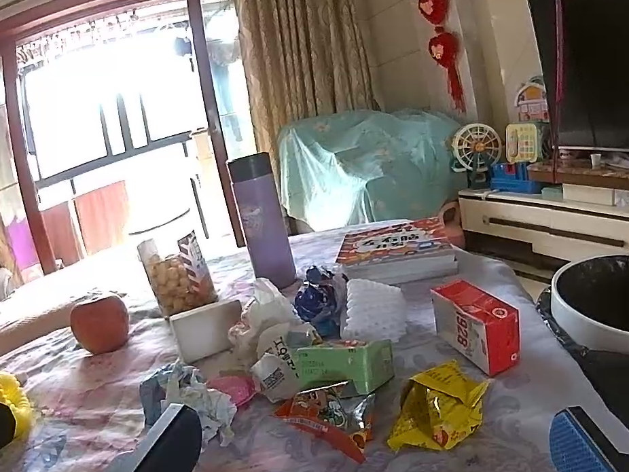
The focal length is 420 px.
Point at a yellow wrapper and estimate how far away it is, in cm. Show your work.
Pixel: (441, 398)
Edge pixels: (401, 398), (481, 422)
Apparent size = √((481 − 401)² + (422 − 398)²) = 84 px
Real size ≈ 5.3 cm
Depth = focal length × real size ÷ apparent size = 420 × 5.3 ÷ 84 = 26.5 cm
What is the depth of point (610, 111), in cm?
132.5
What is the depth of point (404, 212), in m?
1.829
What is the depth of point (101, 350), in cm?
45.1
